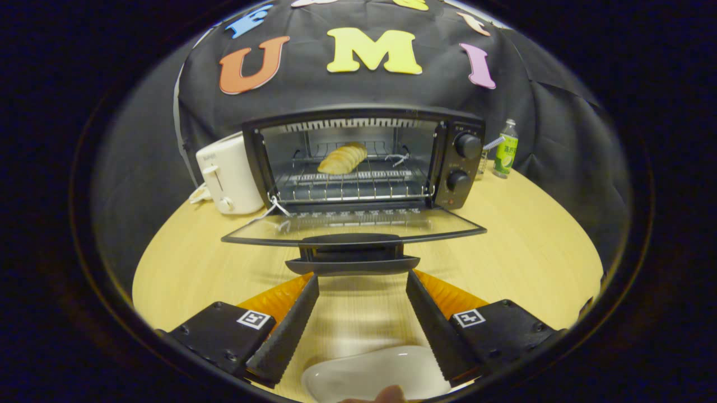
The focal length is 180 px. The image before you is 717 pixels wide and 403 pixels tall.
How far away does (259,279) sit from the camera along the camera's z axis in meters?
0.181

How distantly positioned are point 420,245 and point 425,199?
9.4cm

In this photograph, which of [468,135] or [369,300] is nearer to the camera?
[369,300]

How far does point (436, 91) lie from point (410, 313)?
0.763m

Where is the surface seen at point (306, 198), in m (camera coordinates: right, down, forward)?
(-0.090, -0.009, 0.274)

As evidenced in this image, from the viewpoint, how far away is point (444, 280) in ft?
0.573

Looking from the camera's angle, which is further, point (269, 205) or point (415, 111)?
point (269, 205)

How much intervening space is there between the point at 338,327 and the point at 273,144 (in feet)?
0.935

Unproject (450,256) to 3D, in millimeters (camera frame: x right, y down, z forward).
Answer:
(112, 79, 204)

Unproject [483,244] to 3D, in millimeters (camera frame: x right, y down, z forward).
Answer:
(173, 69, 212)

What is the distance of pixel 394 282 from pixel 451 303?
108 millimetres

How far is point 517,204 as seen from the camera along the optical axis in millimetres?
289

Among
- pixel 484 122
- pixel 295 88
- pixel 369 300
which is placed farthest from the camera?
pixel 295 88

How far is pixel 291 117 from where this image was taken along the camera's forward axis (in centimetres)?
18.3

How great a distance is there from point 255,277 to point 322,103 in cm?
61.4

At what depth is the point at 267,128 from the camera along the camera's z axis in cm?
19.1

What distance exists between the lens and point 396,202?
282 millimetres

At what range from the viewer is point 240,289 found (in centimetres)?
16.3

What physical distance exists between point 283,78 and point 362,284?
2.383 ft

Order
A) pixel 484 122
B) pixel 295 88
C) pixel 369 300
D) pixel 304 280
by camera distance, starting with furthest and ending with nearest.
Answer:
1. pixel 295 88
2. pixel 484 122
3. pixel 369 300
4. pixel 304 280

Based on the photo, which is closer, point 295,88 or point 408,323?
point 408,323

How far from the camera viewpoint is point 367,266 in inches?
5.08

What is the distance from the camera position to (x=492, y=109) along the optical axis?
54.1 cm
